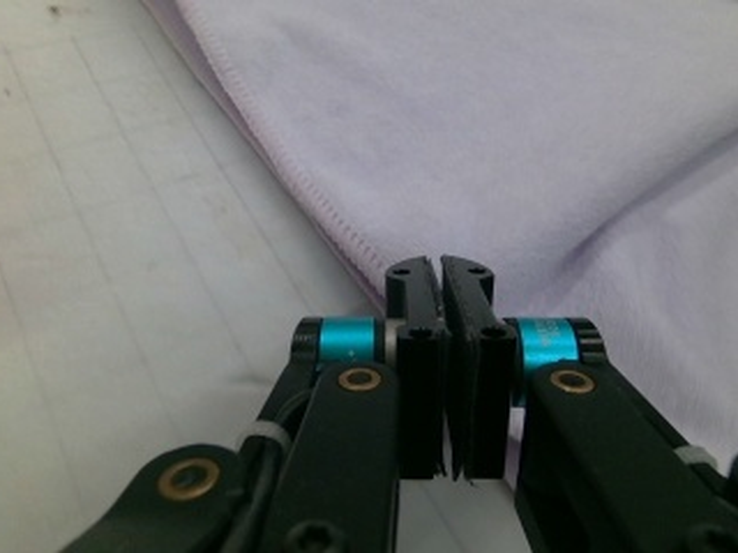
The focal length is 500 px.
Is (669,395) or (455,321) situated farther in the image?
(669,395)

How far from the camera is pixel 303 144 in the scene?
0.502 feet

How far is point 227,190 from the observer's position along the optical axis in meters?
0.146

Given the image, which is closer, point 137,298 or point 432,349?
point 432,349

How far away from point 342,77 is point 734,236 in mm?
148

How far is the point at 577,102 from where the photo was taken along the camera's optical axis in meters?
0.189

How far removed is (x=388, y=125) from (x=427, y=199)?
0.035m

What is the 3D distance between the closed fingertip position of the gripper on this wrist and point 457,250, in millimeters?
27

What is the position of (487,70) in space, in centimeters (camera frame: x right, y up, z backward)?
(4.6, 7.9, -19.1)

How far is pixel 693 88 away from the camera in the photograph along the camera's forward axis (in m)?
0.202

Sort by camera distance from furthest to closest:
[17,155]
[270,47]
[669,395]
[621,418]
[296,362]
[270,47] > [17,155] > [669,395] > [296,362] > [621,418]

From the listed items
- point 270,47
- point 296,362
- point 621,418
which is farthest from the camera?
point 270,47

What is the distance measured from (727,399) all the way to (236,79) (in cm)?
16.8

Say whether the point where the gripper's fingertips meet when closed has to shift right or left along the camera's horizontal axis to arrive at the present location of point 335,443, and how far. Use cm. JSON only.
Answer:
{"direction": "left", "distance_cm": 1.7}

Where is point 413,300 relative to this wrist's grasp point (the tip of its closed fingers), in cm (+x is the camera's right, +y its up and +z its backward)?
(-0.5, 0.3, 2.4)

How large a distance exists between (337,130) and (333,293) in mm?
63

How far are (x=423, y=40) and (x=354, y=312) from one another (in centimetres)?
12.4

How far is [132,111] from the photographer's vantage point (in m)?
0.156

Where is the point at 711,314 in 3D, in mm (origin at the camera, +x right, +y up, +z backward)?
(105, -12, -148)

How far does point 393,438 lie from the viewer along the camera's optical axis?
0.198 ft

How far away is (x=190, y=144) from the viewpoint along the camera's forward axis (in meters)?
0.153

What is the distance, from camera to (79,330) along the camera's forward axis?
0.116 metres

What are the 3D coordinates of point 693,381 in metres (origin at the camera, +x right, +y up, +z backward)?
(0.082, -0.027, -0.123)

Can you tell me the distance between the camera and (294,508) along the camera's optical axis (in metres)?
0.050

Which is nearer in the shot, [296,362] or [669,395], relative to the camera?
[296,362]

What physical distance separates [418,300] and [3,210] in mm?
112

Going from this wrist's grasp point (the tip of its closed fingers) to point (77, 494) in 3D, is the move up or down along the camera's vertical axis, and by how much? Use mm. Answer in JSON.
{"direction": "down", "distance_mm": 35}
